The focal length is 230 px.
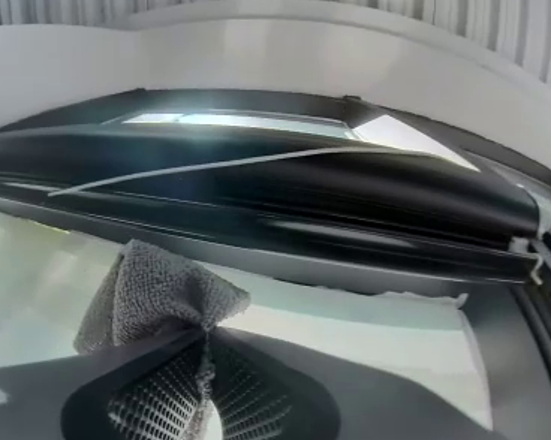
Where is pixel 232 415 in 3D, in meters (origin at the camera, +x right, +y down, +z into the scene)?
(-0.014, 0.088, 0.082)

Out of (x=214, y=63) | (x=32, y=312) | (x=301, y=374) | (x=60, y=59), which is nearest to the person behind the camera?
(x=301, y=374)

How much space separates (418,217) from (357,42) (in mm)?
941

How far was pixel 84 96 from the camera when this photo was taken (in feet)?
1.79

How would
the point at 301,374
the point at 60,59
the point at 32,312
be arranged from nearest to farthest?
the point at 301,374, the point at 32,312, the point at 60,59

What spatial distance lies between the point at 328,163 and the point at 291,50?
893mm

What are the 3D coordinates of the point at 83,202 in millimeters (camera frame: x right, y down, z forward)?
(-137, -13, 124)

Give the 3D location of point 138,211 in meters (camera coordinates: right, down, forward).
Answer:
(-0.087, -0.006, 0.126)

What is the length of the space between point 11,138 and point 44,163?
0.10 meters

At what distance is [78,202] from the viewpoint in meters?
0.12

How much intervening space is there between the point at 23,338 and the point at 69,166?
0.489 feet

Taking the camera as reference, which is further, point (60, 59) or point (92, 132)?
point (60, 59)

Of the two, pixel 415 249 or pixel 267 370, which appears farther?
pixel 415 249

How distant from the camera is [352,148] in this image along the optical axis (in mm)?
144

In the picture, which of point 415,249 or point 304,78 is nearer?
point 415,249

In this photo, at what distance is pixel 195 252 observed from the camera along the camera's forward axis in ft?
0.58

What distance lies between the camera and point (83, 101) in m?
0.55

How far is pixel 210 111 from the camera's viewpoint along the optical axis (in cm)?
85.4

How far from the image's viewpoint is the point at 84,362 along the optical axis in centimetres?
5.0

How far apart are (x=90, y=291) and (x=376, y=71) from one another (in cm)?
108.8

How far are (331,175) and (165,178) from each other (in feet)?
0.33

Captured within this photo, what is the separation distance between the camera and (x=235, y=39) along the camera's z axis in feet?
2.48

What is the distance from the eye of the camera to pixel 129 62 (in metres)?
0.73
